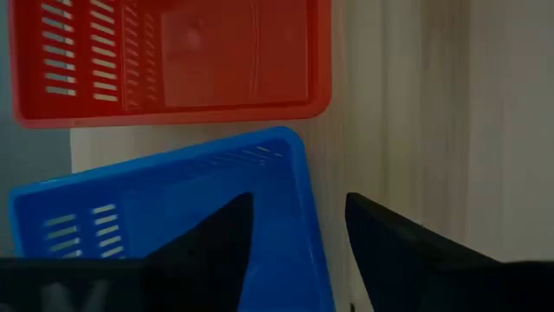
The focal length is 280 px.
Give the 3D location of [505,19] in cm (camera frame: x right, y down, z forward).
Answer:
(13.5, -8.3, 16.4)

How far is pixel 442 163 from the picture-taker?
175 millimetres

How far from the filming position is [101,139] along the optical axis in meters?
0.232

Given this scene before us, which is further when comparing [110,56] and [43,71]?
[110,56]

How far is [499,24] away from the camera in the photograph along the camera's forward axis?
165mm

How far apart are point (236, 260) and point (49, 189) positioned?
0.413 ft

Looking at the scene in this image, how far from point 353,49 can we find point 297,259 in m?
0.143

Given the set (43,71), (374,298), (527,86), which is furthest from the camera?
(527,86)

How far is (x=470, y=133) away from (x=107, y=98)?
225 millimetres

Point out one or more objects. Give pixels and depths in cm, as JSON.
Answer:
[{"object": "blue basket", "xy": [174, 208], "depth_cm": 19.8}]

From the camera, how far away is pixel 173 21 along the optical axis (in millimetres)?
198

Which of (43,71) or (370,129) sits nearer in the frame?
(43,71)

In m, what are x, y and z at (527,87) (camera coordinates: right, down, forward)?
(0.146, -0.042, 0.163)

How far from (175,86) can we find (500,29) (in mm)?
211

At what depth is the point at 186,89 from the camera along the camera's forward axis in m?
0.198

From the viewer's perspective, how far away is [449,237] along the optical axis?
6.90 inches

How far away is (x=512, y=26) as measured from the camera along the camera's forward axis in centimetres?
16.4

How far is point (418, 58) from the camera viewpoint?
6.94 inches
